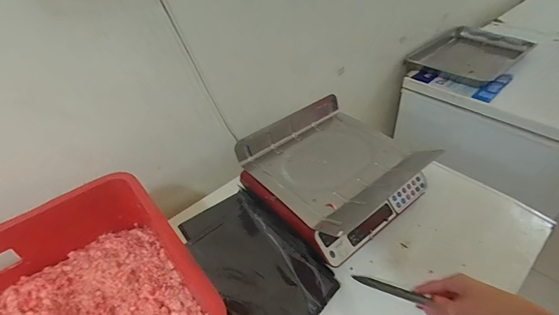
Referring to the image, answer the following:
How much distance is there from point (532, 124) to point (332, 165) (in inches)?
27.38

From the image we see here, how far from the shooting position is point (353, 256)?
670mm

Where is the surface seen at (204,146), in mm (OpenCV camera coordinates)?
(-194, -29, 840)

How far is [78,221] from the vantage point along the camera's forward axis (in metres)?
0.55

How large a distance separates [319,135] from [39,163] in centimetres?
63.7

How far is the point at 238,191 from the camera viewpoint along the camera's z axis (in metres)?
0.84

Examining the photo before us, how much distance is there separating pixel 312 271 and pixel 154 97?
50.7cm

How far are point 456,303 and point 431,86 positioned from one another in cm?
88.8

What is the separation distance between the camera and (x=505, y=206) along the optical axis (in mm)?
755

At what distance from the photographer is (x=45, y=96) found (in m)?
0.64

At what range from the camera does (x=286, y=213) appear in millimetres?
688

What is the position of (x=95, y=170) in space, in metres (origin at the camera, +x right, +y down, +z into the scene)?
(-0.427, 0.029, 0.752)

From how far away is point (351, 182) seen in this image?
0.71 m

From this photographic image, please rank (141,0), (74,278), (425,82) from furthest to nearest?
(425,82) > (141,0) > (74,278)

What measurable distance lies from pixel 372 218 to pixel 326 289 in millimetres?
181

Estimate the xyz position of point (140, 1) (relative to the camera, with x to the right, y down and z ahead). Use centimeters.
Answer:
(-25.1, -28.2, 58.6)

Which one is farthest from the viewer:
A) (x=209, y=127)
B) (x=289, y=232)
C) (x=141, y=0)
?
(x=209, y=127)

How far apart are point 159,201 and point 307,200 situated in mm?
419

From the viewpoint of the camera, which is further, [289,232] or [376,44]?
[376,44]

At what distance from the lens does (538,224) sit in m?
0.72

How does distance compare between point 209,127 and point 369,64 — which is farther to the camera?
point 369,64

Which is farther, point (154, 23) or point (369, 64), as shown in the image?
point (369, 64)

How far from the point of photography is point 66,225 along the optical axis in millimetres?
541
